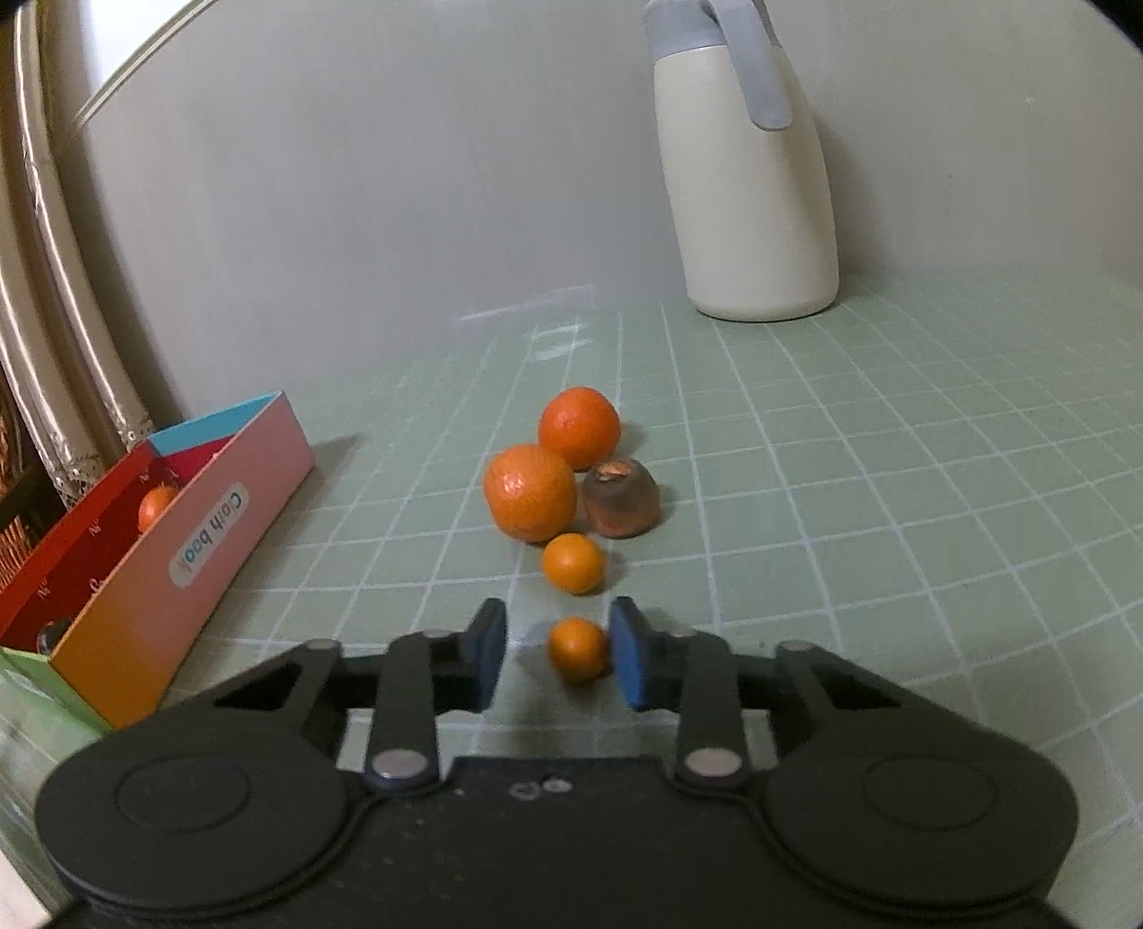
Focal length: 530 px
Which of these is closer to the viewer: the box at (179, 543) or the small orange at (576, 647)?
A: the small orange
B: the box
A: the small orange
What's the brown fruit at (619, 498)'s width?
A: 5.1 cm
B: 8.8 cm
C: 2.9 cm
C: 2.9 cm
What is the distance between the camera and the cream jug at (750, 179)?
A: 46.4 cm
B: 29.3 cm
B: 29.3 cm
